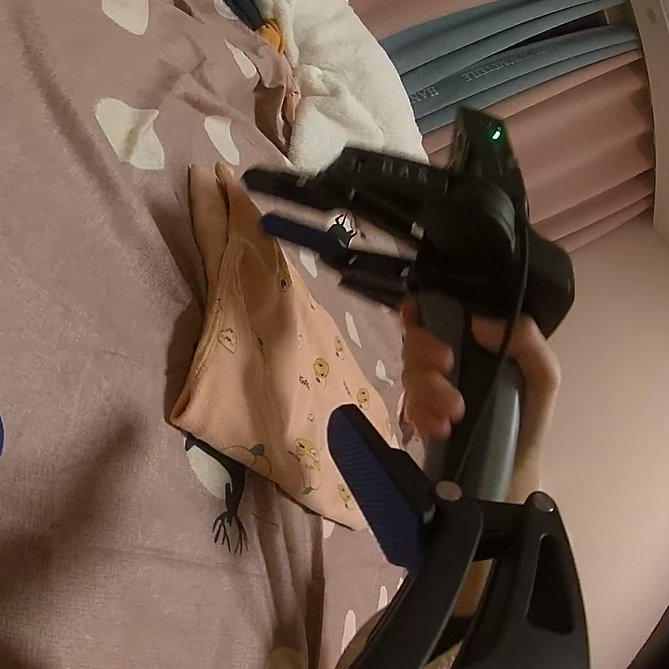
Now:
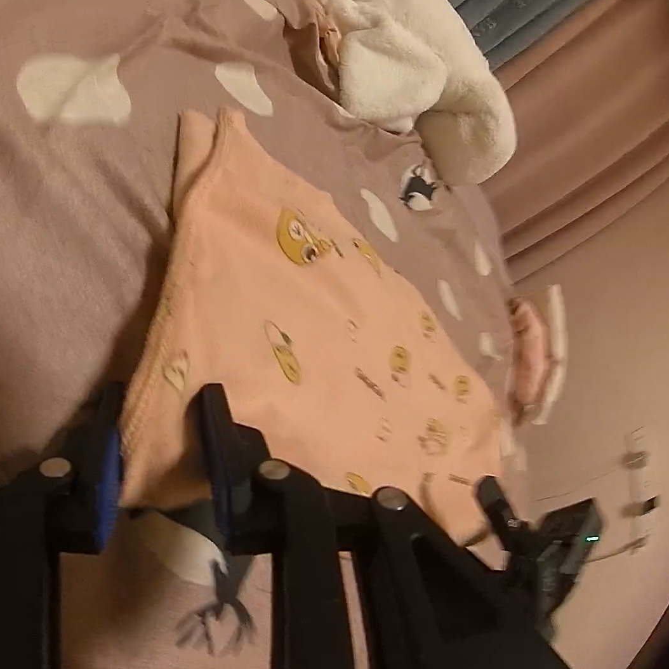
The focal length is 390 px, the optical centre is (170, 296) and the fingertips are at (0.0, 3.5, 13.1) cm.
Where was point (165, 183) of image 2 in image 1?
[186, 222]
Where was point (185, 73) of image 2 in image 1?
[190, 126]
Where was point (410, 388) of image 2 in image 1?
[328, 389]
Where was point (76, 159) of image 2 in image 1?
[142, 199]
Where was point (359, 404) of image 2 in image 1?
[299, 395]
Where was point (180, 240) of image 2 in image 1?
[213, 267]
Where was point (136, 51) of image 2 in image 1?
[161, 103]
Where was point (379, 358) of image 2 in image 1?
[308, 365]
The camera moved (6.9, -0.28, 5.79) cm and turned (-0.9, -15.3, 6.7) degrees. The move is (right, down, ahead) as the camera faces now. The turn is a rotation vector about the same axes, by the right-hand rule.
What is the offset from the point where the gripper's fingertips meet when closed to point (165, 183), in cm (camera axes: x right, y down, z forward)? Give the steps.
Same point in image 1: (186, 222)
Lens distortion: small
With the camera's turn undone = (186, 222) rotated by (0.9, 15.3, -6.7) degrees = (284, 204)
Shift in x = 284 - 165 = 119 px
Pixels from centre = 284 - 170 = 114 px
Depth = (focal length · move right - pixels from centre · move ahead) / shift = (390 · 6.9 - 114 · 5.79) / 119 = (2691 - 660.06) / 119 = 2030.94 / 119 = 17.1 cm
Right of the camera ≈ -0.3 cm
Down from the camera ≈ -5.1 cm
From the fingertips = (right, down, depth) - fingertips = (-0.3, -5.1, 17.1) - (0.0, 3.5, 13.1) = (-0.3, -8.6, 4.0) cm
Is that point where the fingertips would close? no
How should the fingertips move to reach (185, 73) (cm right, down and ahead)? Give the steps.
Same point in image 1: (190, 126)
Lens distortion: significant, but it mostly cancels in the depth
With the camera's turn undone = (190, 126) rotated by (0.9, 15.3, -6.7) degrees = (277, 103)
Shift in x = 277 - 185 = 92 px
Pixels from centre = 277 - 170 = 107 px
Depth = (focal length · move right - pixels from centre · move ahead) / shift = (390 · 6.9 - 107 · 5.79) / 92 = (2691 - 619.53) / 92 = 2071.47 / 92 = 22.5 cm
Right of the camera ≈ 0.9 cm
Down from the camera ≈ -14.5 cm
From the fingertips = (right, down, depth) - fingertips = (0.9, -14.5, 22.5) - (0.0, 3.5, 13.1) = (0.9, -18.0, 9.4) cm
Is that point where the fingertips would close? no
